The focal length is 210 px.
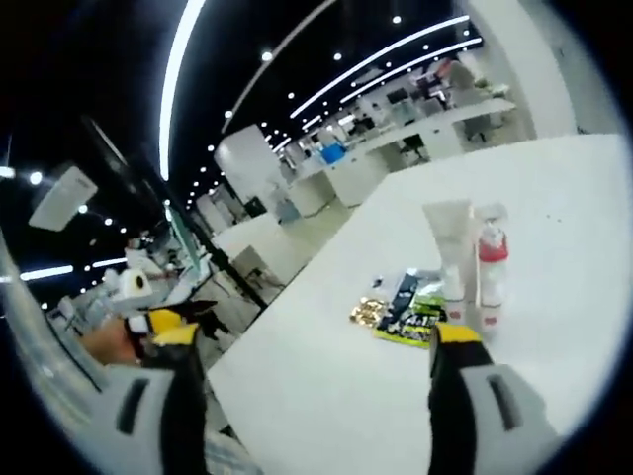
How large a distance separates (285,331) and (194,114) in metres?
3.812

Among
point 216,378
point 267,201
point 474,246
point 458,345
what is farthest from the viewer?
point 267,201

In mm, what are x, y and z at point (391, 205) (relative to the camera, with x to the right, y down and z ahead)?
(265, -108, 705)

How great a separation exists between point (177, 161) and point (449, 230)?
5.056m

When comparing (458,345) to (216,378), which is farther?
(216,378)

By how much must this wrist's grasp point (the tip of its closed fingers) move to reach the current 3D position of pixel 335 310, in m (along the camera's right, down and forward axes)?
(0.028, 0.103, 0.292)

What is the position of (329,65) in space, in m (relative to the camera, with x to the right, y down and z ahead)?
(0.276, -3.662, 3.355)

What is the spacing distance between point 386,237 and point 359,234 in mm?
118

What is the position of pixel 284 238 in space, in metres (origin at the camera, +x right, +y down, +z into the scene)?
(-0.348, 0.036, 2.194)

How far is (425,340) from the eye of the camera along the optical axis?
9.55 inches

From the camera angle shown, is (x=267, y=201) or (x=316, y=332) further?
(x=267, y=201)

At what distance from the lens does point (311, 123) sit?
4.861m

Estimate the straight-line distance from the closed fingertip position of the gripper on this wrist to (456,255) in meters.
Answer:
0.163

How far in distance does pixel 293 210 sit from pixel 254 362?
402.5 cm

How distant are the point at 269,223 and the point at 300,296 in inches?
65.35

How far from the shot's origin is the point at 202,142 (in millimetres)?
3686

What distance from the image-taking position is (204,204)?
432.4 centimetres

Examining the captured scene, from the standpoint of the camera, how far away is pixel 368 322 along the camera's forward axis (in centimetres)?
34.3

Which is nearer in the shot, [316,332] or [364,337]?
[364,337]

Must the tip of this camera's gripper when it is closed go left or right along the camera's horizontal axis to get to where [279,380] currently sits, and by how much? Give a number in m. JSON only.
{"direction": "left", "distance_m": 0.082}

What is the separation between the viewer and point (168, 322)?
217mm

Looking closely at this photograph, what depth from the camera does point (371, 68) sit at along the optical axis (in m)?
3.887

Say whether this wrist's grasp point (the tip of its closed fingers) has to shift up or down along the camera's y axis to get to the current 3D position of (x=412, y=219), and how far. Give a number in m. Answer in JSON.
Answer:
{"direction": "up", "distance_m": 0.102}

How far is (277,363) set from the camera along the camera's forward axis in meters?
0.360

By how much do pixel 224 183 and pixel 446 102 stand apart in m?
5.144

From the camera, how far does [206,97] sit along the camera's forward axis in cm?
246.1

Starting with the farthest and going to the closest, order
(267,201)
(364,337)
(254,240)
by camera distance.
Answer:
(267,201)
(254,240)
(364,337)
